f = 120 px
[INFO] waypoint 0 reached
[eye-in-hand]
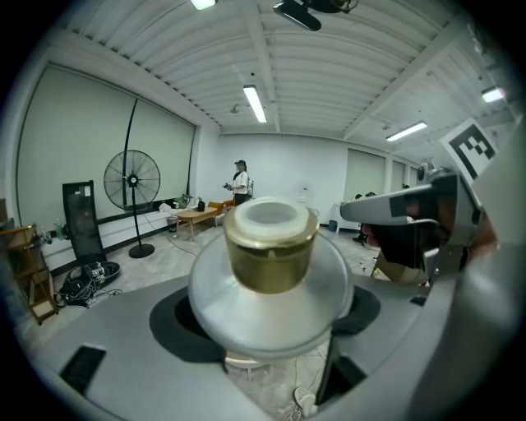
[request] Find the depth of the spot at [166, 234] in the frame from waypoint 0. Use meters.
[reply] 2.02 meters
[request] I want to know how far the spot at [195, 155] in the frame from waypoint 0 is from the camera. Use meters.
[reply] 2.84 meters
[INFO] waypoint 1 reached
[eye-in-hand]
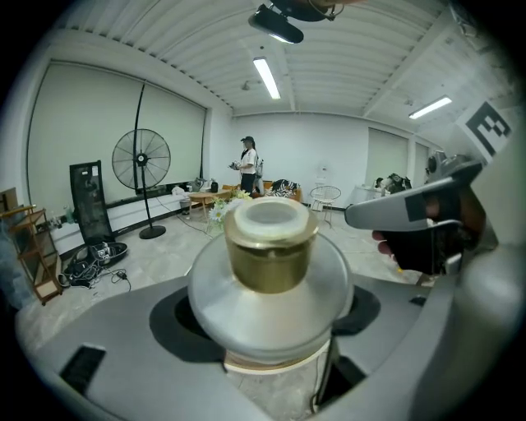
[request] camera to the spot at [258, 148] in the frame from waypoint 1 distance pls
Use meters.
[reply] 3.42 meters
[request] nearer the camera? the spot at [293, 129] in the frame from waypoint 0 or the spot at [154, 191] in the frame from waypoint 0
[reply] the spot at [154, 191] in the frame from waypoint 0
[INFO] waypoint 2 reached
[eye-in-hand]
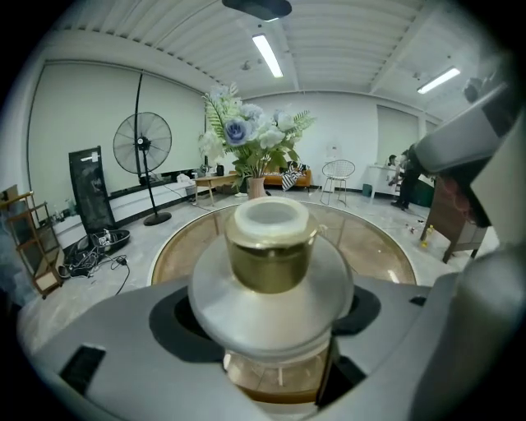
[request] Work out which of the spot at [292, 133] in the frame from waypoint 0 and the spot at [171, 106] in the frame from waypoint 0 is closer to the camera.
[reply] the spot at [171, 106] in the frame from waypoint 0
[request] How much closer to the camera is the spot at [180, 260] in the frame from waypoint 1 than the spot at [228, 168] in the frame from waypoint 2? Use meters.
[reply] 2.28 meters
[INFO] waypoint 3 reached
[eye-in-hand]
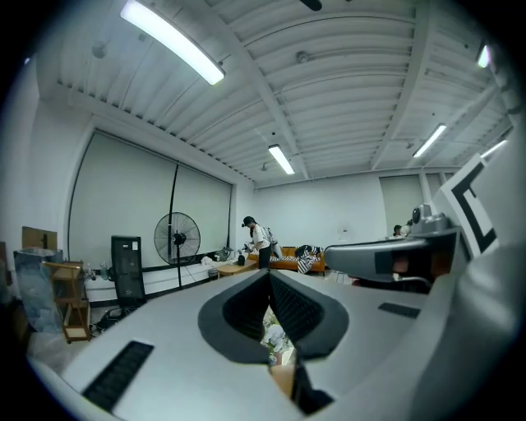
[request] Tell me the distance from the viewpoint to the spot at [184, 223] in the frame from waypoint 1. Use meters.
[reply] 1.87 meters
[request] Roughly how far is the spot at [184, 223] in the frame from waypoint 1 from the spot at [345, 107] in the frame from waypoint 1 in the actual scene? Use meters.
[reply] 4.47 meters
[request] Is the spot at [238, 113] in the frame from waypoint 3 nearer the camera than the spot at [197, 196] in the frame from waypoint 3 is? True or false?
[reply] true
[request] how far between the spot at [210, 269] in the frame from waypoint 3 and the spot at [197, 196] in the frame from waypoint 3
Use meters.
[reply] 1.65 meters
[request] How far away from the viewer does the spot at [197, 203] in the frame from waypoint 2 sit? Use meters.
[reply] 2.07 meters
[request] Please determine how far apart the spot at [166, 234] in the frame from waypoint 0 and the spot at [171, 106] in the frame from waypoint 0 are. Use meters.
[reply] 2.54 meters
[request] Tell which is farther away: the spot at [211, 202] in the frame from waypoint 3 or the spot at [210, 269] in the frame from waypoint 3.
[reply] the spot at [211, 202] in the frame from waypoint 3
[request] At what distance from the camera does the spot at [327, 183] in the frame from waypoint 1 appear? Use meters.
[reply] 3.13 meters
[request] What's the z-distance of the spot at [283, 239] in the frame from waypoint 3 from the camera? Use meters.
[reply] 3.74 meters
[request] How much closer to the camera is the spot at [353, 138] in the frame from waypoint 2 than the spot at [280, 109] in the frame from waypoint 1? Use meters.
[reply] 0.39 meters
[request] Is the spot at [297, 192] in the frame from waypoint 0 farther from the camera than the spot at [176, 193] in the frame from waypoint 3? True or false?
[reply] true
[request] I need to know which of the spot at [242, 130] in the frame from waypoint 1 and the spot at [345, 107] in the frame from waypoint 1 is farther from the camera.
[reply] the spot at [242, 130] in the frame from waypoint 1
